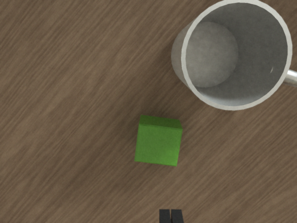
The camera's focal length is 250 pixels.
Input: From the block at 158,140, how far is the mug at 235,54? Report lengths in centimeters. A rough figure will do.
Output: Around 12 cm.
Input: What depth does the camera see the mug at 235,54 at? Report lengths in centimeters. A rough figure will do.
Output: I'd estimate 27 cm.
Input: How far does the camera sit from the block at 158,140? Report lengths in centimeters. A rough figure will do.
Output: Somewhere near 26 cm.
Input: What's the distance to the point at 137,102 from the camera position? Report lengths in centimeters. A rough figure will do.
Output: The point at 137,102 sits about 29 cm away.
Input: What's the range from the camera to the point at 102,7? Report lengths in centimeters. A rough figure will do.
Output: Roughly 27 cm from the viewpoint.
Input: Quick one: depth of the point at 173,145? Report lengths in centimeters. A rough figure will do.
Output: Maybe 26 cm.
